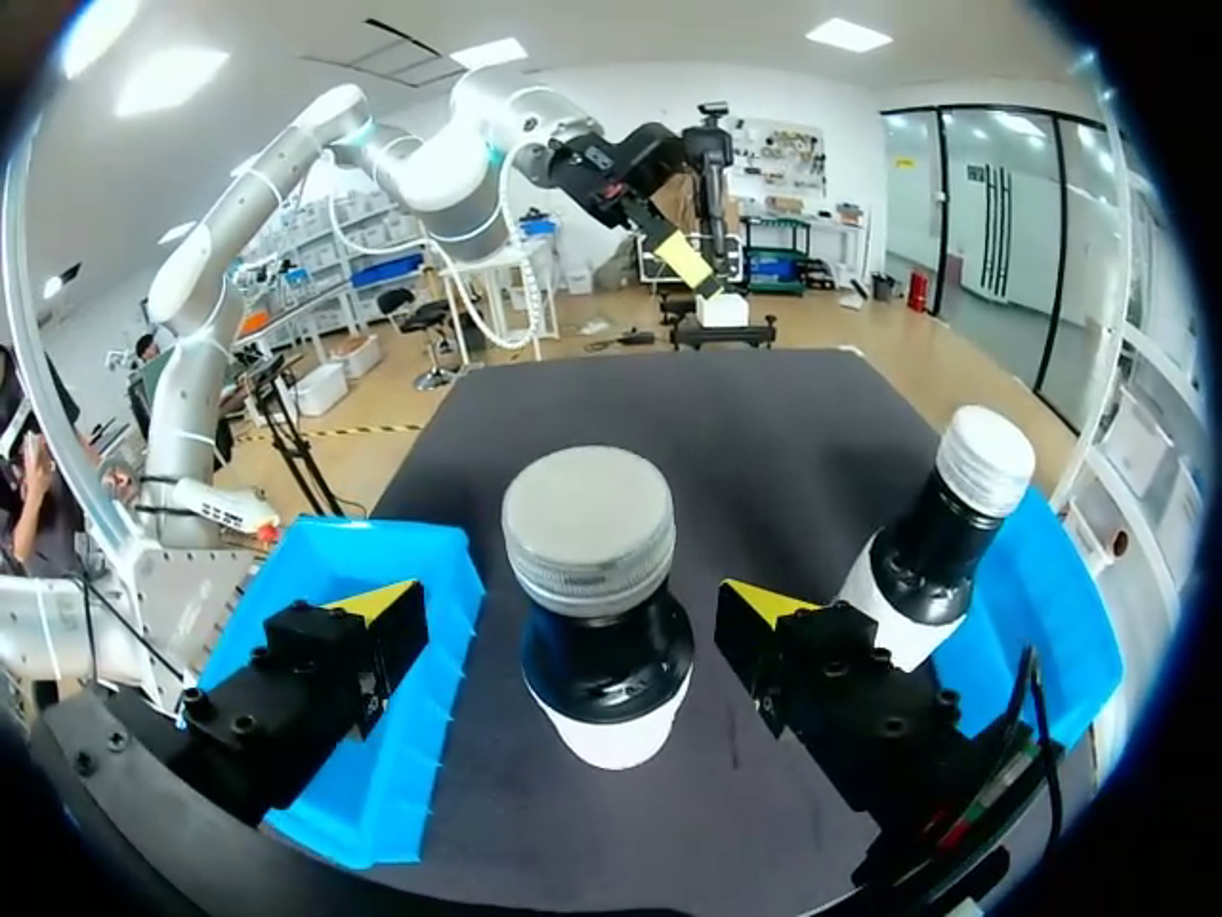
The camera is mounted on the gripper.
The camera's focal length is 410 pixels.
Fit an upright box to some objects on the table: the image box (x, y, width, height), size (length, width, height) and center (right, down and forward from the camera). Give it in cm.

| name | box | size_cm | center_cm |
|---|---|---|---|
| black bottle | [502, 447, 191, 323] | [4.9, 4.8, 19.7] | [0.1, 9.3, 13.9] |

